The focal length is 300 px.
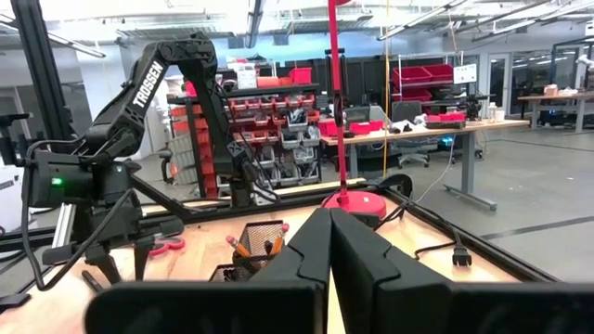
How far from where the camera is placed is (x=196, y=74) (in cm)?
61.3

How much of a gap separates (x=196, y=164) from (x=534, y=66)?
19.076 ft

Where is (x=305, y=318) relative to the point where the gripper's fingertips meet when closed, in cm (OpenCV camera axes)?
(-1.0, -0.1, -7.5)

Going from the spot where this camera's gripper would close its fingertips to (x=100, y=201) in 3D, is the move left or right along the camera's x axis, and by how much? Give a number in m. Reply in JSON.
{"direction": "left", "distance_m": 0.301}

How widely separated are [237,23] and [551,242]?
4.818 m

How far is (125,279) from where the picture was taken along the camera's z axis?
48.9 cm

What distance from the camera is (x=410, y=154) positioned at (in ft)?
12.487

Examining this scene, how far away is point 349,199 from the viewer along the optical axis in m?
0.678

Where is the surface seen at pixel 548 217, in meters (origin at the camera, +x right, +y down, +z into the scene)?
(1.990, 0.395, 2.357)

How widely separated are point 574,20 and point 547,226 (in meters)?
4.937

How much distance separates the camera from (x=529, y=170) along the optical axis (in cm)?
357.1

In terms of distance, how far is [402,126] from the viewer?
8.224 feet

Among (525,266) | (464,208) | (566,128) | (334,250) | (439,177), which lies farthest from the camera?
(566,128)

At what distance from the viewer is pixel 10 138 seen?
264.5 centimetres

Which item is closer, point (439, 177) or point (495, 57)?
point (439, 177)

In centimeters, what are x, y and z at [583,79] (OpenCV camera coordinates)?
(470.1, -146.7, 488.9)

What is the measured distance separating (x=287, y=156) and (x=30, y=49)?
1886 mm

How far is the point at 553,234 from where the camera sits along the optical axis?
2.117m

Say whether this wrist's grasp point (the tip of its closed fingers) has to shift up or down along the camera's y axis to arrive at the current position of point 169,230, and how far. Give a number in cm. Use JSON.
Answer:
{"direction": "down", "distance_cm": 8.3}

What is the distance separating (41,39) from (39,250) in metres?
0.435

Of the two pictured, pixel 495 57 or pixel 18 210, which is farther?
pixel 495 57

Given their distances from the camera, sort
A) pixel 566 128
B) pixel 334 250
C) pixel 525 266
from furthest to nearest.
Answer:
pixel 566 128, pixel 525 266, pixel 334 250

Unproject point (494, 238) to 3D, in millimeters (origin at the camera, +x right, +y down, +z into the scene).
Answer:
(1399, 507, 2118)

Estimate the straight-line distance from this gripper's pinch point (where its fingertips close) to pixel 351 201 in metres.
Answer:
0.576

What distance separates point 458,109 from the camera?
2817mm

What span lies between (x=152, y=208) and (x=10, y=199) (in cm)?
285.1
